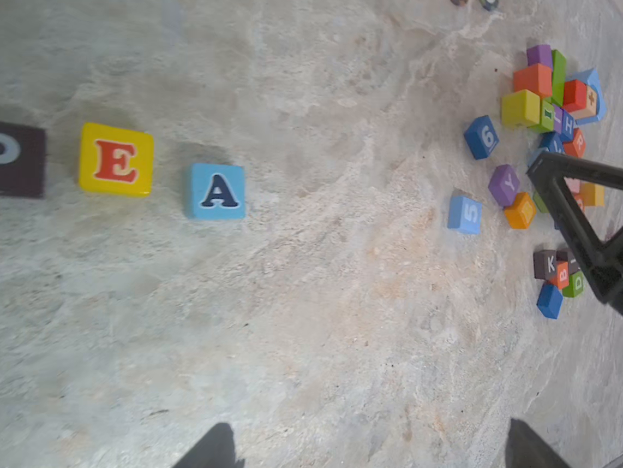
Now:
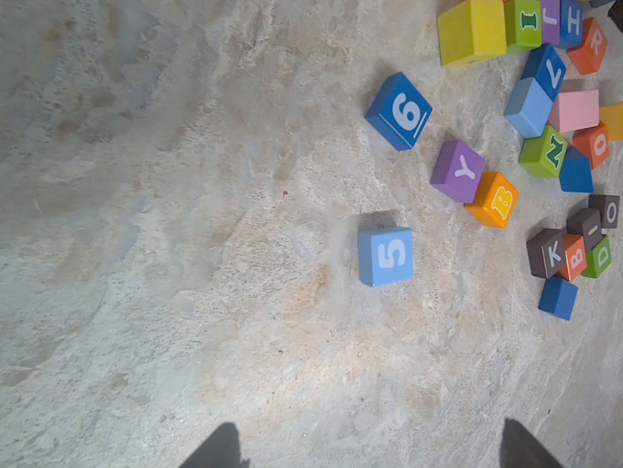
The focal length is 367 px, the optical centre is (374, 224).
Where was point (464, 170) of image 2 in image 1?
[509, 182]
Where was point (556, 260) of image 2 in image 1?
[551, 269]
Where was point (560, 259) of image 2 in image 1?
[554, 269]
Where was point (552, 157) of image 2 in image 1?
hidden
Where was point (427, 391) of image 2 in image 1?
[470, 326]
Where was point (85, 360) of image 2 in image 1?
[330, 201]
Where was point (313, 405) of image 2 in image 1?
[413, 295]
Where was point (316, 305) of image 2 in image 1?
[425, 230]
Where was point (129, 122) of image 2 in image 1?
[374, 91]
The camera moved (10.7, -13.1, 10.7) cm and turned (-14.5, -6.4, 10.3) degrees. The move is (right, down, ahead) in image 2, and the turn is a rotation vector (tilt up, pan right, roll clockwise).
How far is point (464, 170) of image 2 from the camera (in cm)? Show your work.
Match in image 1: (509, 182)
Lens distortion: small
Without the rotation = (509, 182) rotated by (14.5, 6.4, -10.3) degrees = (550, 47)
Parallax in y = 47 - 170 = -123 px
Pixels from centre = 47 - 224 = -177 px
Depth = (focal length * move down - pixels from centre * move ahead) / parallax = (367 * (-13.1) - (-177) * 10.7) / (-123) = (-4807.7 - (-1893.9)) / (-123) = -2913.8 / (-123) = 23.7 cm
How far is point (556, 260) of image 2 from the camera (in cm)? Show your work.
Match in image 1: (551, 269)
Lens distortion: small
Without the rotation = (551, 269) rotated by (14.5, 6.4, -10.3) degrees = (604, 137)
Parallax in y = 137 - 260 = -123 px
Pixels from centre = 137 - 224 = -87 px
Depth = (focal length * move down - pixels from centre * move ahead) / parallax = (367 * (-13.1) - (-87) * 10.7) / (-123) = (-4807.7 - (-930.9)) / (-123) = -3876.8 / (-123) = 31.5 cm
